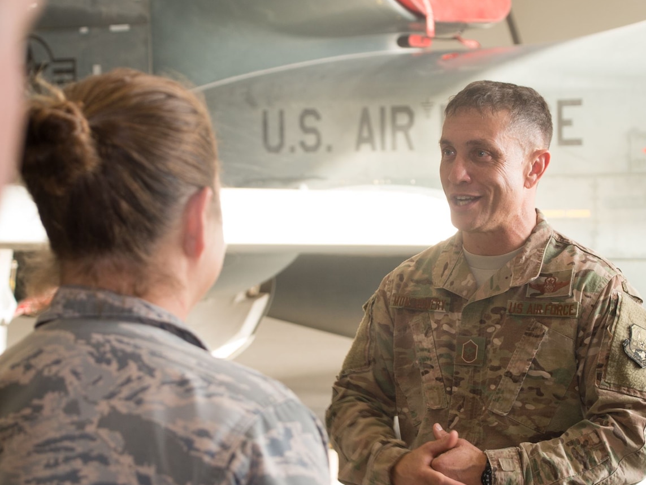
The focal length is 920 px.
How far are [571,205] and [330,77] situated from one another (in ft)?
6.15

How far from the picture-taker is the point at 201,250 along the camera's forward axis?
1.23 metres

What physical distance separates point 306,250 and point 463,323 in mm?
3364

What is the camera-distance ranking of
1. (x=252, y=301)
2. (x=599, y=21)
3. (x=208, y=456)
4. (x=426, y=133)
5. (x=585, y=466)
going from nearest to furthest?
(x=208, y=456), (x=585, y=466), (x=426, y=133), (x=252, y=301), (x=599, y=21)

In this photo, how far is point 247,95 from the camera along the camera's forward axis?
20.4 feet

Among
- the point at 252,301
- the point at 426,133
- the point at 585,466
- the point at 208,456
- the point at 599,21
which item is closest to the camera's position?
the point at 208,456

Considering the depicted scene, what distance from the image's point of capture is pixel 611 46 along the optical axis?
16.3 ft

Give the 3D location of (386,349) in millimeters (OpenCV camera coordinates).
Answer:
(149, 250, 2149)

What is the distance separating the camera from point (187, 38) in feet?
20.8

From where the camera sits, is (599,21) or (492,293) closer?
(492,293)

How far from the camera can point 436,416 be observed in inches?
80.1

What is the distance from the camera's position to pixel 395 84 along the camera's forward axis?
5.67 m

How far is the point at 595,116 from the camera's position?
4.89 m

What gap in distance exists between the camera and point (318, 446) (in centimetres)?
111

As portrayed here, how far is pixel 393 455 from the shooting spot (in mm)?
1919

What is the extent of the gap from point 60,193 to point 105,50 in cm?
553

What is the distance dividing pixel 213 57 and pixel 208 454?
5.58 m

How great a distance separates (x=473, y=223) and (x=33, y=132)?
113 centimetres

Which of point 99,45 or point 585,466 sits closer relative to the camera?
point 585,466

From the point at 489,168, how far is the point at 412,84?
361cm

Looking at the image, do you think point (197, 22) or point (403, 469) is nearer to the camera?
point (403, 469)

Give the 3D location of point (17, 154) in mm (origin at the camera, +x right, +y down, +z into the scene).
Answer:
(-396, -114, 1253)

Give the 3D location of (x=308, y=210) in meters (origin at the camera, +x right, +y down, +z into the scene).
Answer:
(-0.08, -0.18, 5.35)
